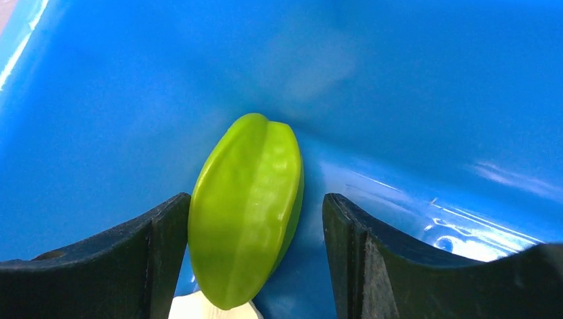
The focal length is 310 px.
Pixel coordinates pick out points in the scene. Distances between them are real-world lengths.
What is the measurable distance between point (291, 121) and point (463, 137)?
0.076m

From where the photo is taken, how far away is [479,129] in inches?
4.02

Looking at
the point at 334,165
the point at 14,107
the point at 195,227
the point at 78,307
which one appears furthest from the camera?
the point at 334,165

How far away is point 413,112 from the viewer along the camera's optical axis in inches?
4.25

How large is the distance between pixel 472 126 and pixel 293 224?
0.289ft

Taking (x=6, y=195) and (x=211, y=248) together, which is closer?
(x=6, y=195)

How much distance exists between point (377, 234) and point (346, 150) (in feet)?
0.268

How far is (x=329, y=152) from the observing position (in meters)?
0.175

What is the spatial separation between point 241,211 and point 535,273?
0.373ft

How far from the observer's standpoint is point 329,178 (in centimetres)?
17.5

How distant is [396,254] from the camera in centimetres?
7.3

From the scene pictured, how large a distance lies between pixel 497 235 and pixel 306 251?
0.091 m

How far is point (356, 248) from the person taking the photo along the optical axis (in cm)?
9.5

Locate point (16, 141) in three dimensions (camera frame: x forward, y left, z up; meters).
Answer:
(0.097, 0.084, 0.006)

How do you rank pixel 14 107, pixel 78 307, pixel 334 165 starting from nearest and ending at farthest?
pixel 78 307 → pixel 14 107 → pixel 334 165

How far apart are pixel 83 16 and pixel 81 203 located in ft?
0.224

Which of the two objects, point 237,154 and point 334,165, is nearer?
point 237,154

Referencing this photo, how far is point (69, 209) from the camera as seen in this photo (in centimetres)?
11.7

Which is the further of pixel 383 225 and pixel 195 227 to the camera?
pixel 195 227

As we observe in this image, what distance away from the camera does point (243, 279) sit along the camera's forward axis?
13.8 centimetres

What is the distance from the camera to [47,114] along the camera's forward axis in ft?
0.331

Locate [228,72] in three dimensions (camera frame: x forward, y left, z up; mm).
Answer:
(132, 23, 37)

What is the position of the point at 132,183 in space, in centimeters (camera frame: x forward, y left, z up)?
(13.5, 6.6, -1.1)
